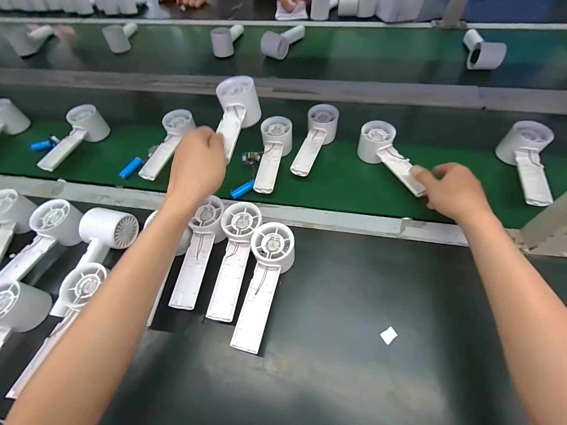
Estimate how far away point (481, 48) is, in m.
0.628
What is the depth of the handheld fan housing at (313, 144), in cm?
49.1
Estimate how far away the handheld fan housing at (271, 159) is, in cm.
48.0
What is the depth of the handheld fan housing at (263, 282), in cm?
35.2
